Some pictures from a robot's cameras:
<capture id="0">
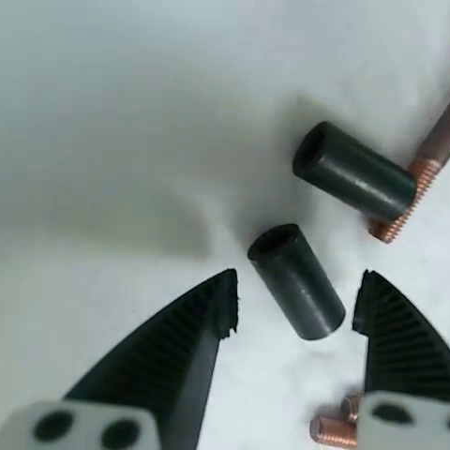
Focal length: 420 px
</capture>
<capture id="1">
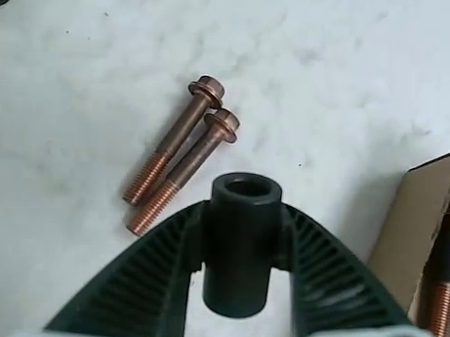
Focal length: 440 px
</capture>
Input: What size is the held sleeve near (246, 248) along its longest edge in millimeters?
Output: Approximately 42 mm
